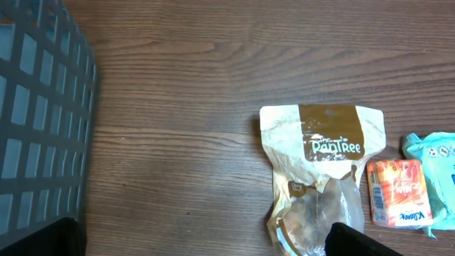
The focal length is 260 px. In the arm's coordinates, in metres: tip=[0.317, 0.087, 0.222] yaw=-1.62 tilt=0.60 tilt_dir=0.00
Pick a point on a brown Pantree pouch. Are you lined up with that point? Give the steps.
Brown Pantree pouch: pixel (322, 138)
Going straight down, the gripper lands at: (208, 196)
Error right in the image ≈ 0.123 m
Error up in the image ≈ 0.066 m
Image right, in the arm's axes = (cos(yaw), sin(yaw)) = (cos(-1.62), sin(-1.62)) = (-0.049, -0.999)
Image up, in the arm's axes = (-sin(yaw), cos(yaw)) = (0.999, -0.049)
Move = error right * image right + error up * image up = 0.123 * (-0.049, -0.999) + 0.066 * (0.999, -0.049) = (0.060, -0.126) m
Target = tip + move = (0.317, 0.087) + (0.060, -0.126) = (0.377, -0.039) m
Length of the move = sqrt(0.060^2 + (-0.126)^2) = 0.140 m
Lined up (within 0.02 m)? 0.140 >= 0.02, so no
